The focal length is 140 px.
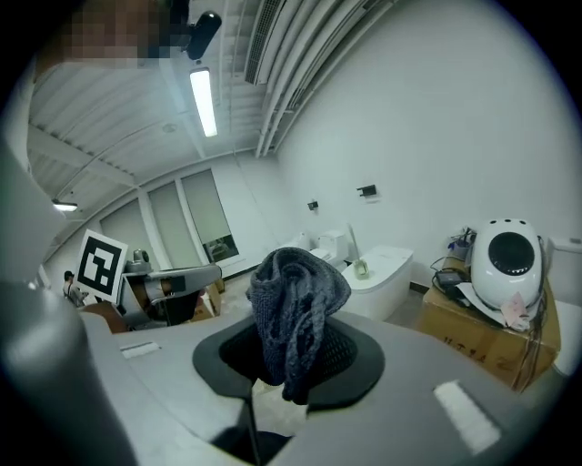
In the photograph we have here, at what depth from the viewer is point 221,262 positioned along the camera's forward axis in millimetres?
2932

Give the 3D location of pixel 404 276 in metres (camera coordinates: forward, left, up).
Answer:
(0.935, -0.943, -0.322)

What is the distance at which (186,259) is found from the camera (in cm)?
274.9

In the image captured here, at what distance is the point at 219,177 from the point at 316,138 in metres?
2.25

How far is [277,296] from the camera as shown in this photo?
0.08 m

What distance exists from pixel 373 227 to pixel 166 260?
4073 millimetres

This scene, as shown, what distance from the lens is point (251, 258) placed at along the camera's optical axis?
3142 millimetres

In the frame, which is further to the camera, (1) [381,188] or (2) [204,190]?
(2) [204,190]

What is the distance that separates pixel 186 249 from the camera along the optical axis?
2738 mm

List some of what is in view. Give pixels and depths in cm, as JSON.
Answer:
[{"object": "cloth", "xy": [296, 305], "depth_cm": 8.0}, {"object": "toilet brush", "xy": [361, 266], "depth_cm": 94.8}]

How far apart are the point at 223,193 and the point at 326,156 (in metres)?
2.32

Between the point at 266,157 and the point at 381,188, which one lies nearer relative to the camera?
the point at 381,188

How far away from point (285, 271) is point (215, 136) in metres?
3.13

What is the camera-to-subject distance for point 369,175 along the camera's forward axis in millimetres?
1249

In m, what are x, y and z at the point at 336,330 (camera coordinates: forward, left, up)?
(0.067, -0.026, -0.053)

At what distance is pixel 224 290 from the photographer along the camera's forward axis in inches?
97.24

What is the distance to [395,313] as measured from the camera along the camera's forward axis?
984mm

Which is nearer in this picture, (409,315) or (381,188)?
(409,315)
